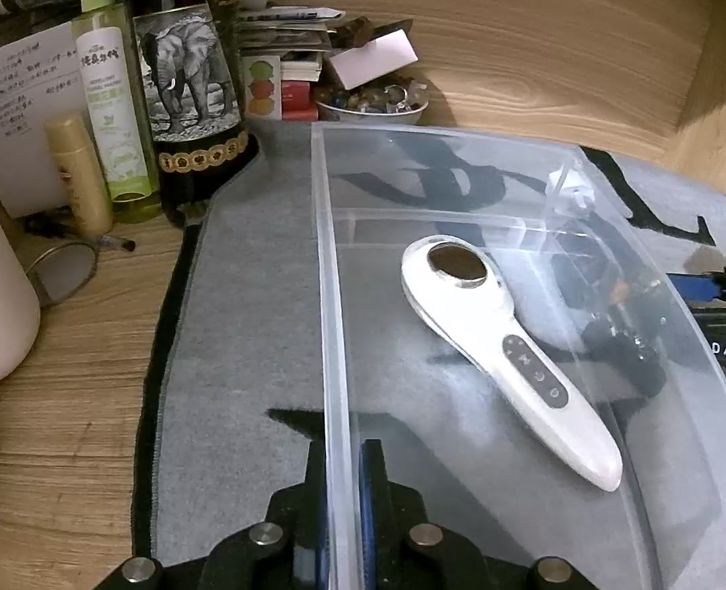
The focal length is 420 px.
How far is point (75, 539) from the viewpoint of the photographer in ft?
0.424

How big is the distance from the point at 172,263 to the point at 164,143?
81 mm

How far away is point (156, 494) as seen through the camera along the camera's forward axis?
148 mm

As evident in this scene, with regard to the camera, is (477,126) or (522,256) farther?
(477,126)

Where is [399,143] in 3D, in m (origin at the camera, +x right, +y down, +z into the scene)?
(0.021, -0.086, 0.222)

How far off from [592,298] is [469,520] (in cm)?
14.1

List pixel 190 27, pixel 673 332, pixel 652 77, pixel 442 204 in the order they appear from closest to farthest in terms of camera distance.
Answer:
pixel 673 332, pixel 190 27, pixel 442 204, pixel 652 77

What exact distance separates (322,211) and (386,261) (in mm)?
100

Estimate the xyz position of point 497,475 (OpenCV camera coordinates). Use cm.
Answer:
(6.1, 7.9, 16.5)

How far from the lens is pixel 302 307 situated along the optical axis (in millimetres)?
221

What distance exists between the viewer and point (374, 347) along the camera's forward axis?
20.8 cm

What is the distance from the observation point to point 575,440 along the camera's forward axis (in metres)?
0.157

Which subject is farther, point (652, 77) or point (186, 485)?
point (652, 77)

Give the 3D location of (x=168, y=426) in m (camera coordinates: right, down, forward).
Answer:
(-0.091, 0.059, 0.170)

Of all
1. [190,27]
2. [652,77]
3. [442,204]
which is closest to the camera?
[190,27]

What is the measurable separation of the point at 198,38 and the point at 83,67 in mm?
93

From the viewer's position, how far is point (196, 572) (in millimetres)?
61

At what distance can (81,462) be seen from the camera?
157mm

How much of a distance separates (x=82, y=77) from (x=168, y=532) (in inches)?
11.16

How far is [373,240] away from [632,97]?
1.527 feet

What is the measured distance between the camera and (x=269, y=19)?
26.2 cm

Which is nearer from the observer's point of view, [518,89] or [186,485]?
[186,485]

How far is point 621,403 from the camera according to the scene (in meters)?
0.190
